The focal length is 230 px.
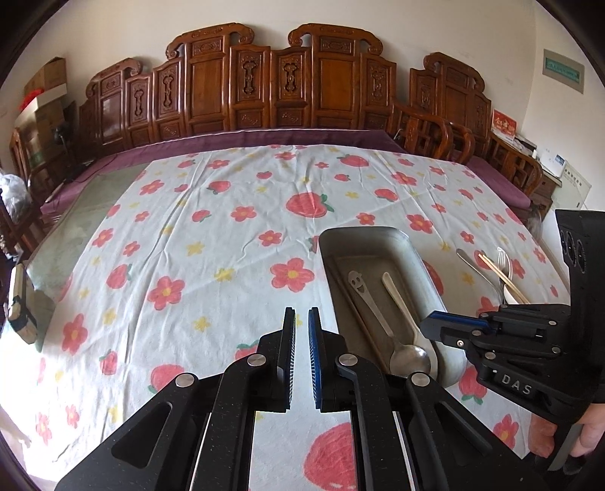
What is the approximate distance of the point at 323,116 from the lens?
1.09 meters

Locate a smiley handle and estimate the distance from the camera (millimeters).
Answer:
[374, 313], 262 millimeters

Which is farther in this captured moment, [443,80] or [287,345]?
[443,80]

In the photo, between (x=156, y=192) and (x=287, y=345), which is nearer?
(x=287, y=345)

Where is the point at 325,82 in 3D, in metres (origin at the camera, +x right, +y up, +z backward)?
(0.126, 0.929, -0.981)

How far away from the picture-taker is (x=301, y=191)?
17.18 inches

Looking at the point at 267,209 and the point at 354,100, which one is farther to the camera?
the point at 354,100

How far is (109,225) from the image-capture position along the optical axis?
36.3 centimetres

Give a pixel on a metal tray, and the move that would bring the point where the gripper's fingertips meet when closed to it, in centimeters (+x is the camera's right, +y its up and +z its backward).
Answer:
(332,249), offset (4.1, 4.4, -17.4)

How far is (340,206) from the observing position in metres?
0.41

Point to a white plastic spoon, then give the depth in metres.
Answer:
[400, 302], 0.264 metres

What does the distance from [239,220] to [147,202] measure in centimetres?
24.3

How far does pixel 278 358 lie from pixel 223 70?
1.38 m

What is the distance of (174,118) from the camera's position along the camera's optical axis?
3.298 feet

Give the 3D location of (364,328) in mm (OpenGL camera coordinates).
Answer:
(70, -80, -247)

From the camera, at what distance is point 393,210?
0.41m

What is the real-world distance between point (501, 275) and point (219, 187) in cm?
56.1

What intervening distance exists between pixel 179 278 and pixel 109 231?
0.25 meters

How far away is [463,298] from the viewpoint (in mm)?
277

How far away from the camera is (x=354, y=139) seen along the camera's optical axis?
3.284ft

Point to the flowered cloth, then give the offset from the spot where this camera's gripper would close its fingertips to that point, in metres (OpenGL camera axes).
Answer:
[208,245], offset (-0.141, 0.052, -0.200)
